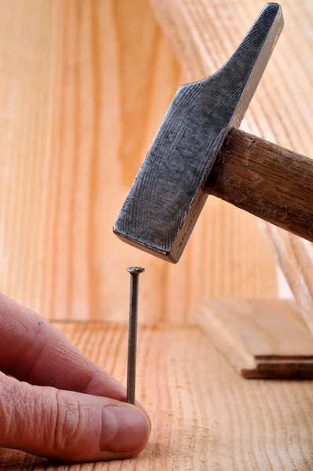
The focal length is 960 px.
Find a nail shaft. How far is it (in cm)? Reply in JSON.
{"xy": [133, 333], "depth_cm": 30.0}
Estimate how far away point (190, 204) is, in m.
0.281
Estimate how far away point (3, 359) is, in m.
0.316
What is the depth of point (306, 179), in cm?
28.6
